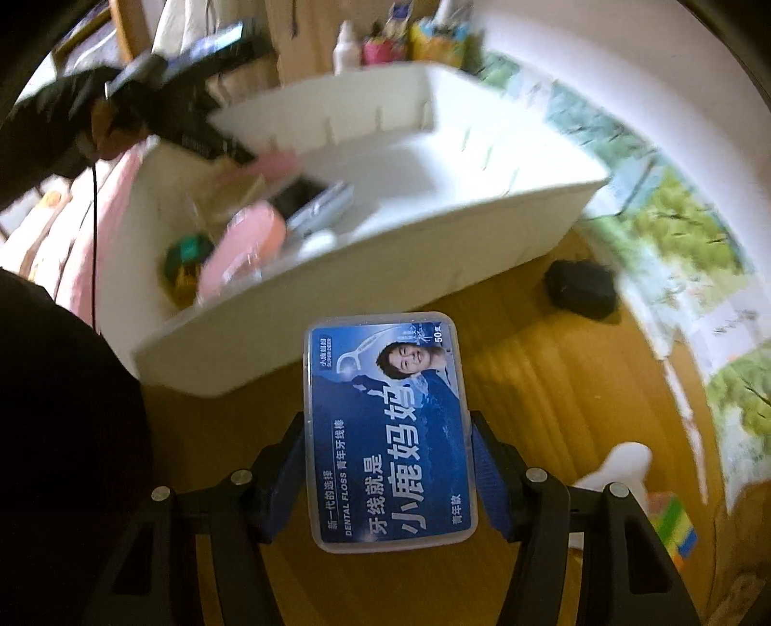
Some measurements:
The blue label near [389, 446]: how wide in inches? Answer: 2
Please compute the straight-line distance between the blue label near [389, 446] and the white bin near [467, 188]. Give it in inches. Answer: 10
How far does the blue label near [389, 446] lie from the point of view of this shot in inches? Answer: 4
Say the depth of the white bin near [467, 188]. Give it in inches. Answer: 10
